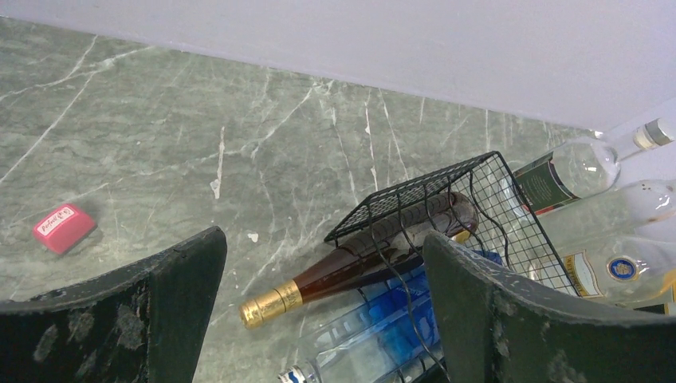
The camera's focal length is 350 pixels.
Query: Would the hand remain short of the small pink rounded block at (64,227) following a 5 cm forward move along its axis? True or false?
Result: True.
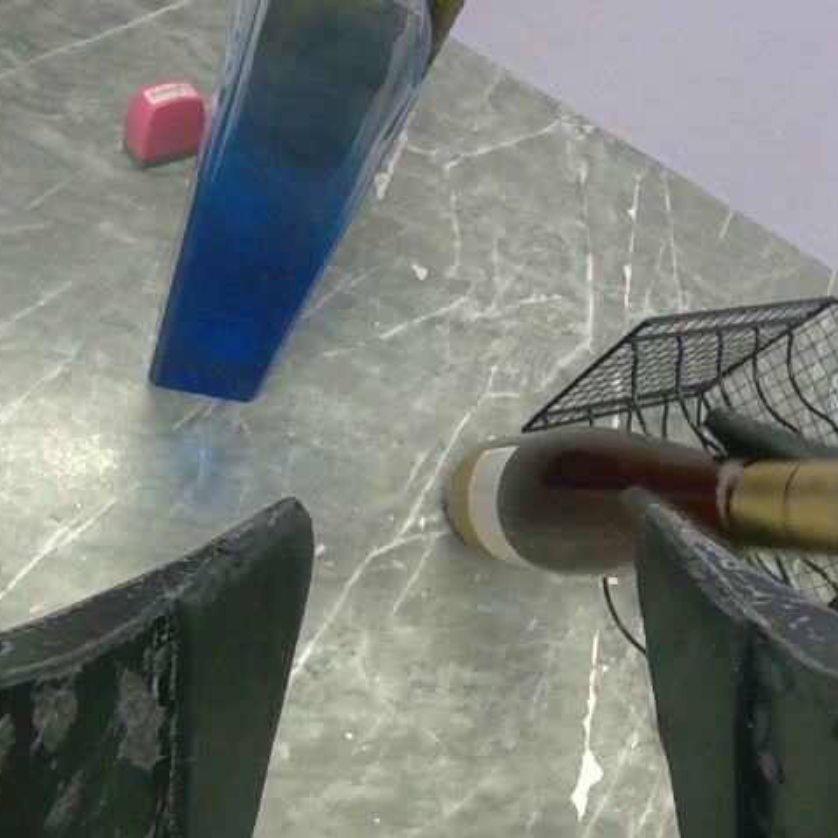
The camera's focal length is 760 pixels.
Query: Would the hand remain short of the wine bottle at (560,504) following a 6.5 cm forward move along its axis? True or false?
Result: True.
